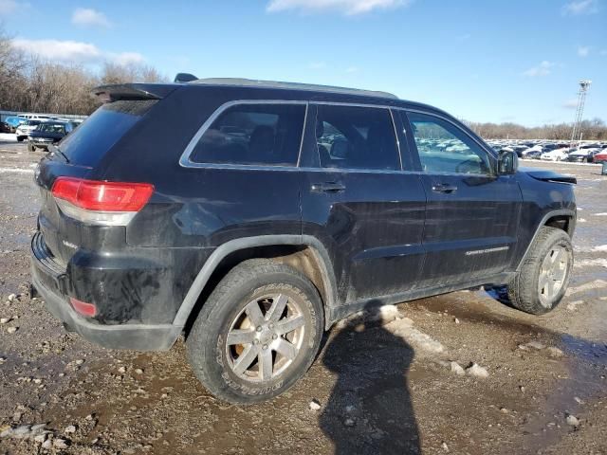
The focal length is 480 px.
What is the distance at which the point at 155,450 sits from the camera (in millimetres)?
2502

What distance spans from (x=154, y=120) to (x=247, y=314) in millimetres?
1231

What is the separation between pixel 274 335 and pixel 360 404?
69 centimetres

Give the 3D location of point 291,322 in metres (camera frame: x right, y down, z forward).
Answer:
(-0.07, 0.60, 3.03)

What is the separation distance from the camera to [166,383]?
10.4ft

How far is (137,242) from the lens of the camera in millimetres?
2457

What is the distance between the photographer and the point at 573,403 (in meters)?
3.16

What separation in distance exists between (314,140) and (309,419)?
173 centimetres

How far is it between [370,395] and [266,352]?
75cm

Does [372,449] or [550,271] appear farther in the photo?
[550,271]

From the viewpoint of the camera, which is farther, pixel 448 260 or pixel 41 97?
pixel 41 97

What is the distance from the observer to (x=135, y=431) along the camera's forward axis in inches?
104

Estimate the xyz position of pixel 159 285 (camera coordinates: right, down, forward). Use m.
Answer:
(-0.75, 0.31, 2.53)

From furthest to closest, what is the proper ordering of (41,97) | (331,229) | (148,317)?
(41,97), (331,229), (148,317)

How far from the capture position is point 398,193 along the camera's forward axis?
3.41m

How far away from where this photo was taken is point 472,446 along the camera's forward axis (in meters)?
2.66

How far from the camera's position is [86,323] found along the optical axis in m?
2.53

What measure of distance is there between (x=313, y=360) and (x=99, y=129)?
6.62 ft

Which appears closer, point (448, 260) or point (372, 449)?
point (372, 449)

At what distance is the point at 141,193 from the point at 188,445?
135cm

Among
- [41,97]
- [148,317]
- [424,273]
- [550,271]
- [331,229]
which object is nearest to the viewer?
[148,317]

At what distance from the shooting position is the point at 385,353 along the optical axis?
3.75 m

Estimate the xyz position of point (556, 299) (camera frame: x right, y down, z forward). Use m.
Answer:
(2.53, 0.72, 4.83)
